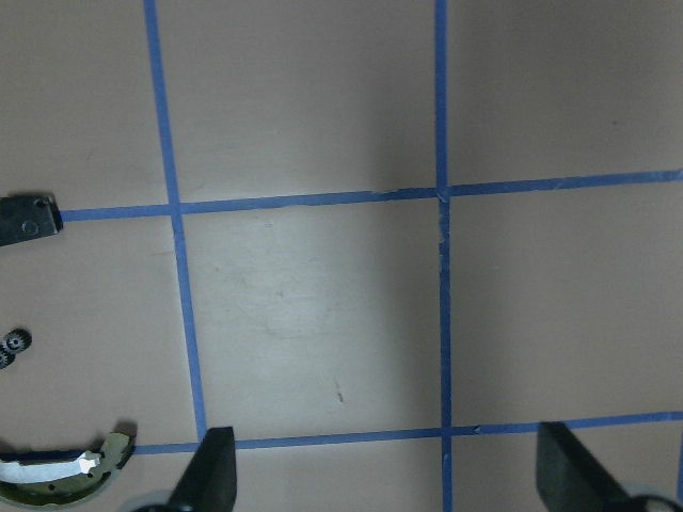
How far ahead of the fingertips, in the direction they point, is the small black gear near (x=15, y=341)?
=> About 0.296 meters along the axis.
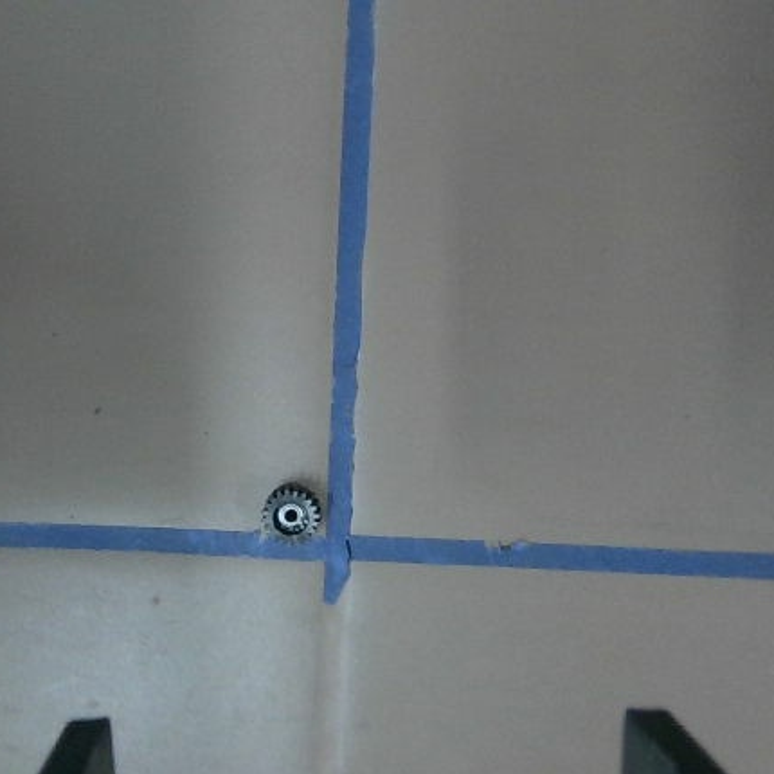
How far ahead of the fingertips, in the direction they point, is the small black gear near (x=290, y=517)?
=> About 0.158 meters along the axis.
